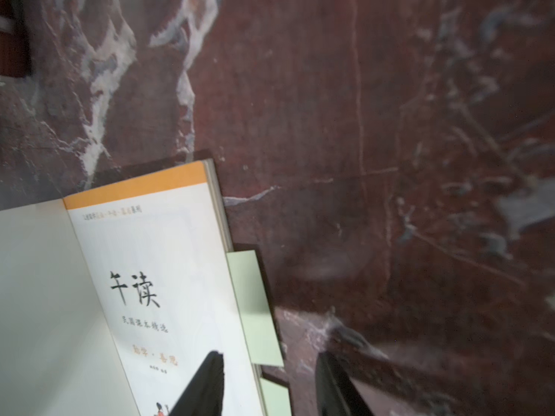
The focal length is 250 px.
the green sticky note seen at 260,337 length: 5.3 cm
